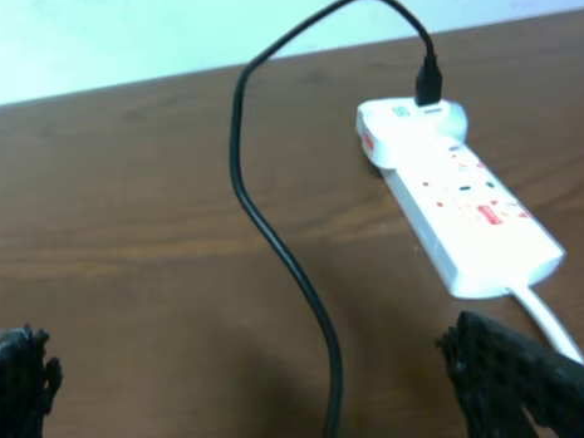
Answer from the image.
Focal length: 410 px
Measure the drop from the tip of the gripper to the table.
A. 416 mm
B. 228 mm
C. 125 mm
C
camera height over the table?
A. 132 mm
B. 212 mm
B
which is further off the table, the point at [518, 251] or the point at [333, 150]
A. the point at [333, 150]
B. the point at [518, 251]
B
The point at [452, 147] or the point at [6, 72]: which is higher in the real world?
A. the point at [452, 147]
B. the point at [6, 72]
B
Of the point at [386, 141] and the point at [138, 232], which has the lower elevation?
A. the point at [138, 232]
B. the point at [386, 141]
A
